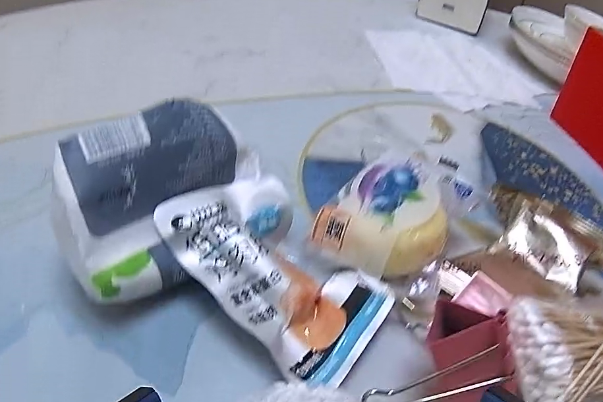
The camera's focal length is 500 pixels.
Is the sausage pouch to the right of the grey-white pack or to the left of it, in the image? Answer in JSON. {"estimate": "right"}
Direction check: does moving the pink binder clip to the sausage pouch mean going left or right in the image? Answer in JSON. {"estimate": "left"}
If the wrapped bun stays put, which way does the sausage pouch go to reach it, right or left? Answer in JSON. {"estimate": "right"}
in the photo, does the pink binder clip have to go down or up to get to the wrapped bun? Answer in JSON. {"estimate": "up"}
